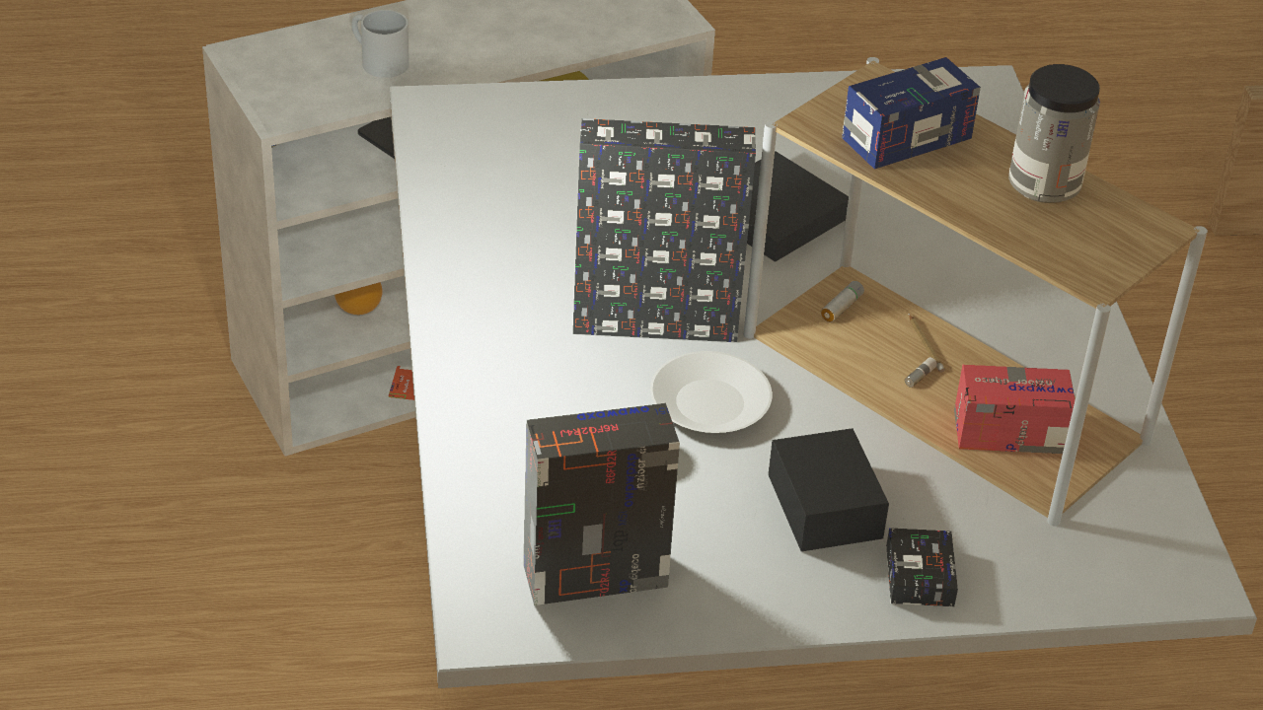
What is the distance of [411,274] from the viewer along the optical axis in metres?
2.920

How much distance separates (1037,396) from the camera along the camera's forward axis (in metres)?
2.675

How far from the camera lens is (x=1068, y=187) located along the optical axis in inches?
100.14

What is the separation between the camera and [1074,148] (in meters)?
2.507

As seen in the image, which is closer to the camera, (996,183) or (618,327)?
(996,183)

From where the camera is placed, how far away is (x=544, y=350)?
111.06 inches

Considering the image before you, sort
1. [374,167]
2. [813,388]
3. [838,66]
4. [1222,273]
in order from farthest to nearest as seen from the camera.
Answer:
1. [838,66]
2. [1222,273]
3. [374,167]
4. [813,388]

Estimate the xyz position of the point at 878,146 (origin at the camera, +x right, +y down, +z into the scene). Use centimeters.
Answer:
(27.7, -23.4, 257.2)

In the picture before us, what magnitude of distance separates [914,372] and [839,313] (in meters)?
0.137

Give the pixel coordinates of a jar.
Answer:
(1055,133)

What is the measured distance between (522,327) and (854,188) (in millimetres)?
450

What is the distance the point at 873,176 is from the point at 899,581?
0.455 meters

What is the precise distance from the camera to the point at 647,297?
2.804m

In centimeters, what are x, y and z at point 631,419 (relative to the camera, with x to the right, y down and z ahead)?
(-0.1, 6.8, 240.8)

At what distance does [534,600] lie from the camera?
98.21 inches

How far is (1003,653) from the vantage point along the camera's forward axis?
3742mm

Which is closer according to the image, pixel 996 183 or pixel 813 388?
pixel 996 183

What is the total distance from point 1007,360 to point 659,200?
489 millimetres
